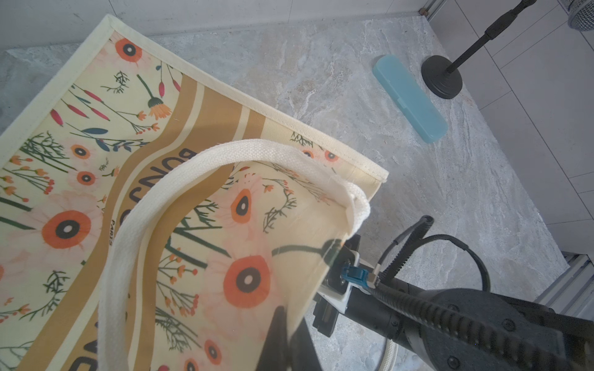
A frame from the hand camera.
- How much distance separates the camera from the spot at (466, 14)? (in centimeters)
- 54.8 cm
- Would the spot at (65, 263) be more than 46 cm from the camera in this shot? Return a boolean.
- False
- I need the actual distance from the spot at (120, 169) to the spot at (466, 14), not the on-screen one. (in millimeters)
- 851 mm
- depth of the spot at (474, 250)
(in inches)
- 16.8 in
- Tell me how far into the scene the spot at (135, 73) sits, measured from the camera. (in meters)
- 0.283 m
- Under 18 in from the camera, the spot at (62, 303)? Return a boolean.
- True
